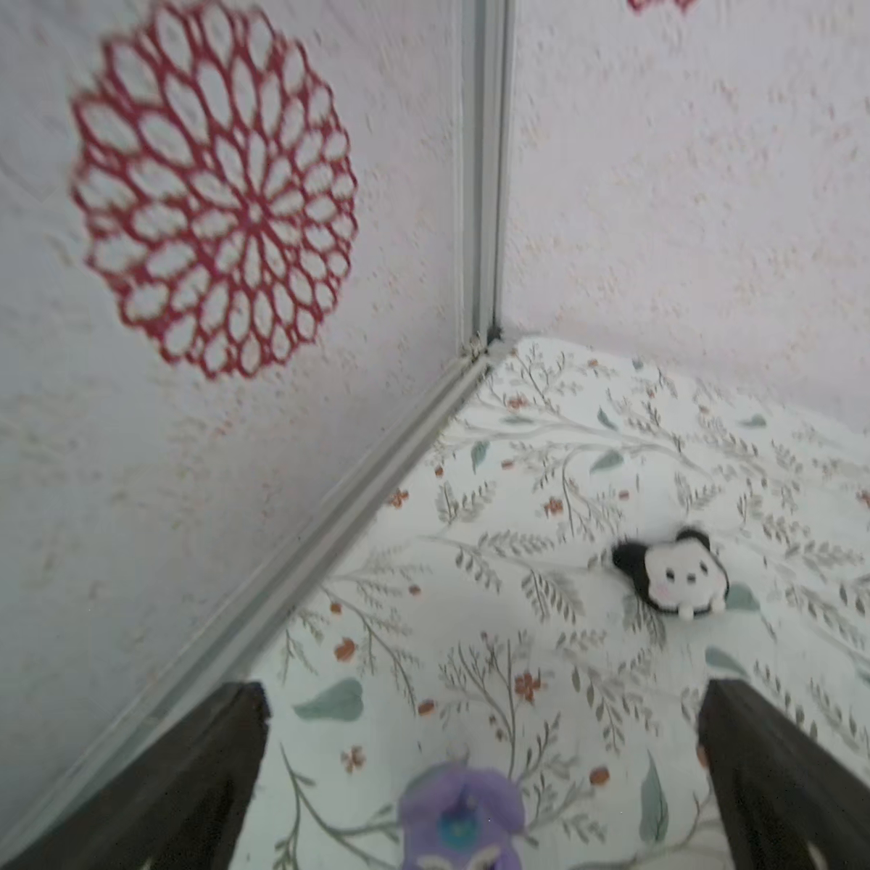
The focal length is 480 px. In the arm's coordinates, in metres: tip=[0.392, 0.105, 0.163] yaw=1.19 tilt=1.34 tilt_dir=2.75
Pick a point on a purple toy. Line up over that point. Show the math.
Purple toy: at (461, 818)
Going straight down, the gripper lands at: (481, 847)
Offset right in the picture: about -0.007 m
Offset up in the picture: about 0.006 m
Picture right, in the arm's axes = (cos(yaw), sin(yaw)) = (cos(1.19), sin(1.19)) = (0.372, 0.928)
Picture up, in the arm's axes = (-sin(yaw), cos(yaw)) = (-0.928, 0.372)
Move = offset right * picture right + offset up * picture up = -0.007 * (0.372, 0.928) + 0.006 * (-0.928, 0.372) = (-0.008, -0.004) m
New position = tip + move = (0.392, 0.105) + (-0.008, -0.004) = (0.384, 0.101) m
Distance to move = sqrt((-0.008)^2 + (-0.004)^2) = 0.009 m
Lined up before the move (within 0.02 m)? 0.009 < 0.02, so yes
